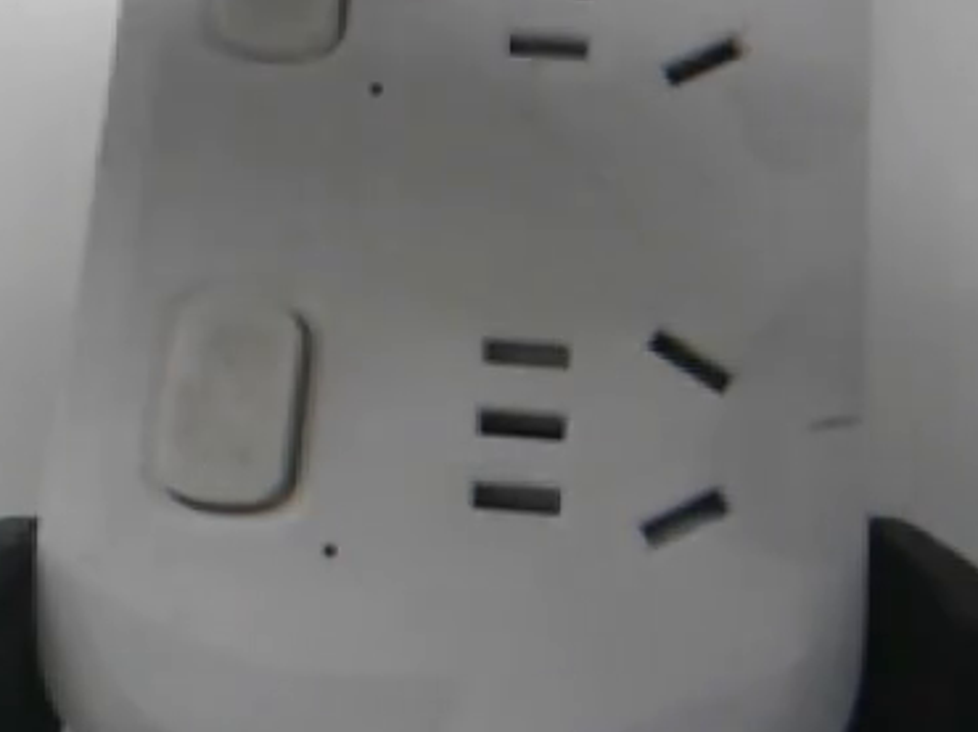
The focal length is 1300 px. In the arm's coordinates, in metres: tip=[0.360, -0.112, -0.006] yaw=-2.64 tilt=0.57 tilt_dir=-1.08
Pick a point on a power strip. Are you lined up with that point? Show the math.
Power strip: pixel (448, 643)
Going straight down, the gripper lands at: (460, 665)
Error right in the picture ≈ -0.001 m
Error up in the picture ≈ 0.003 m
Picture right, in the arm's axes = (cos(yaw), sin(yaw)) = (cos(-2.64), sin(-2.64)) = (-0.877, -0.481)
Picture up, in the arm's axes = (-sin(yaw), cos(yaw)) = (0.481, -0.877)
Move = error right · picture right + error up · picture up = -0.001 · (-0.877, -0.481) + 0.003 · (0.481, -0.877) = (0.002, -0.002) m
Goal = tip + move = (0.360, -0.112) + (0.002, -0.002) = (0.362, -0.114) m
Length of the move = √(0.002² + (-0.002)²) = 0.003 m
Lined up (within 0.02 m)? 0.003 < 0.02, so yes
